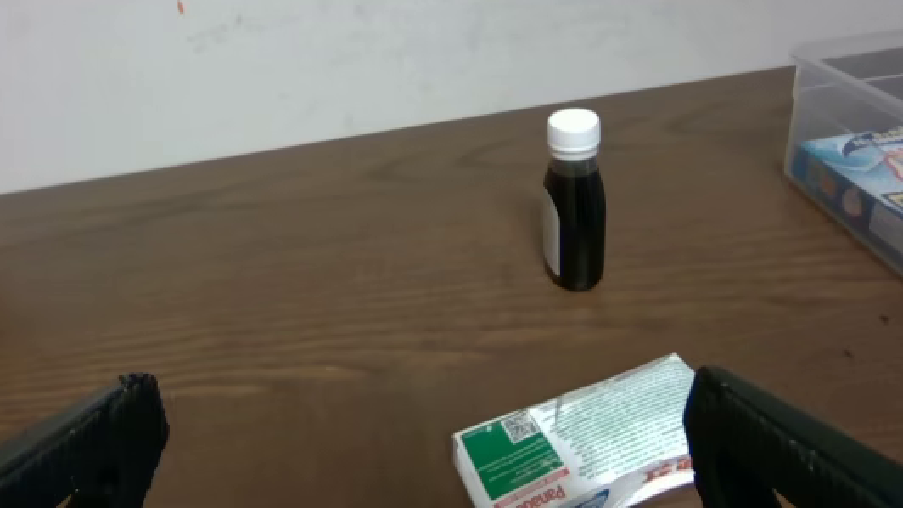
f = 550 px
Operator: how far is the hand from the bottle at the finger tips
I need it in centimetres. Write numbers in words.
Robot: Twenty-six centimetres
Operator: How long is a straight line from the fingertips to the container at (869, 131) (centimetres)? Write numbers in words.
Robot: Thirty-seven centimetres
